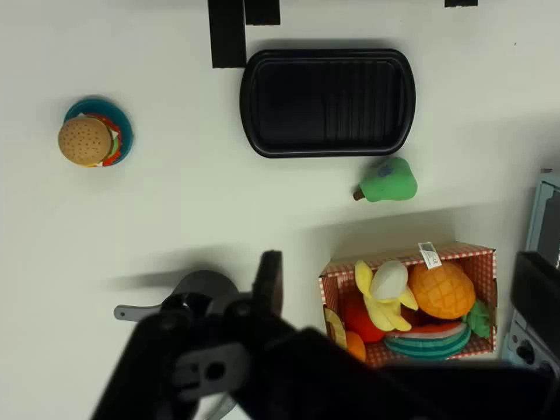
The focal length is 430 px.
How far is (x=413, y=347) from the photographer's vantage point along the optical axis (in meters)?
0.647

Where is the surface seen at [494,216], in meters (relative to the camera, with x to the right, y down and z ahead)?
(0.367, 0.011, 0.705)

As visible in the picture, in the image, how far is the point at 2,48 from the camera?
627mm

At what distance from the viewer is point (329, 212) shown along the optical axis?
27.60 inches

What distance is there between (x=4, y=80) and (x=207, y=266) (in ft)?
1.302

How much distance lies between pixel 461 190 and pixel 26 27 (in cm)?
68.9

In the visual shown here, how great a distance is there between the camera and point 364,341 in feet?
2.234

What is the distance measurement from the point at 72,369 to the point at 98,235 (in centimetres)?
26.3

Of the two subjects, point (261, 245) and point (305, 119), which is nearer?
point (305, 119)

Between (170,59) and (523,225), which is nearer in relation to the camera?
(170,59)

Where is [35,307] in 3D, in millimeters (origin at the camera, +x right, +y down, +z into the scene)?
(-404, 162, 748)

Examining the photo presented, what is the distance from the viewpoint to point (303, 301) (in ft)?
2.459

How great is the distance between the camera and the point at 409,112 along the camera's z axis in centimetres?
63.1

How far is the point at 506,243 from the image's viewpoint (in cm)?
72.0

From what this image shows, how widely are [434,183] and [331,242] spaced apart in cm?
19.7

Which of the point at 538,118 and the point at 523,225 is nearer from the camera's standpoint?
the point at 538,118

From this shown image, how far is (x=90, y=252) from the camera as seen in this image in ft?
2.360

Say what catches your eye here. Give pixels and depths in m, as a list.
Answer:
- pot (205,284): 0.667 m
- green pear toy (390,181): 0.628 m
